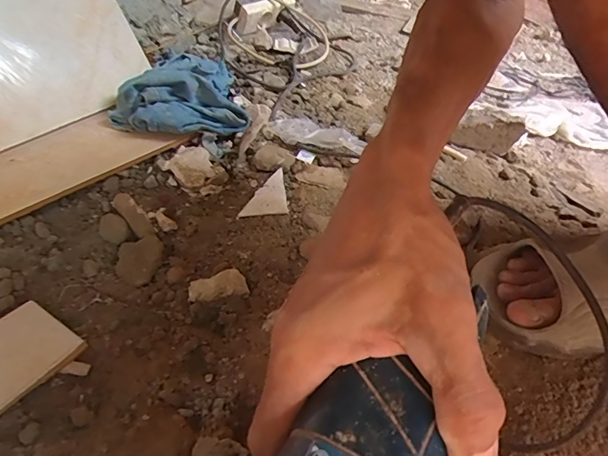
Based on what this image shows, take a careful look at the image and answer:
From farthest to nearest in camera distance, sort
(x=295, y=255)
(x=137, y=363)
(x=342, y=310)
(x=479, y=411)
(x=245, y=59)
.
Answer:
(x=245, y=59)
(x=295, y=255)
(x=137, y=363)
(x=342, y=310)
(x=479, y=411)

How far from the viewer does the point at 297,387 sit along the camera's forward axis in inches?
6.78

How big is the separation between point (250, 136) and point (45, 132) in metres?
0.251

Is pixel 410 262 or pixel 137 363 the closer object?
pixel 410 262

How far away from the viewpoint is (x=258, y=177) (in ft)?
1.748

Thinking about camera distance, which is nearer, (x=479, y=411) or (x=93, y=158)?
(x=479, y=411)

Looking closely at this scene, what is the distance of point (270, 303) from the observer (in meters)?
0.408

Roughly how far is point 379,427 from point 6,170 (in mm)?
473

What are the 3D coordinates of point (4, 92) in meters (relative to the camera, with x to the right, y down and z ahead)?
(-0.347, -0.158, 0.486)

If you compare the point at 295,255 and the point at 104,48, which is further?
the point at 104,48

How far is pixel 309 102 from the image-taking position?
2.349 ft

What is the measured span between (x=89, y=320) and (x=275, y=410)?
26.2 centimetres

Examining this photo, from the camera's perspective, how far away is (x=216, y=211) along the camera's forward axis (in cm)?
48.9

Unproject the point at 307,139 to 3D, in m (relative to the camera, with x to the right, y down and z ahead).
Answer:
(0.005, -0.126, 0.596)

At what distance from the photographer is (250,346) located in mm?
366

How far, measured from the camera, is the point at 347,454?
0.494ft

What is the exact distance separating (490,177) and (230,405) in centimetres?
48.2

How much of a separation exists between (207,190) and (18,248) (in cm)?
19.8

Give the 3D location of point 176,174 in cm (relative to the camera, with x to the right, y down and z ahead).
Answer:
(-15.5, -6.5, 50.9)

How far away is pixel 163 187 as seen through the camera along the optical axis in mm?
510

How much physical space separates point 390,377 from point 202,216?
14.04 inches

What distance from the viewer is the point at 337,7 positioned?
1.194 m

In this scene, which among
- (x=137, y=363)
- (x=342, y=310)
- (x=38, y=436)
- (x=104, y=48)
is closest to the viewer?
(x=342, y=310)
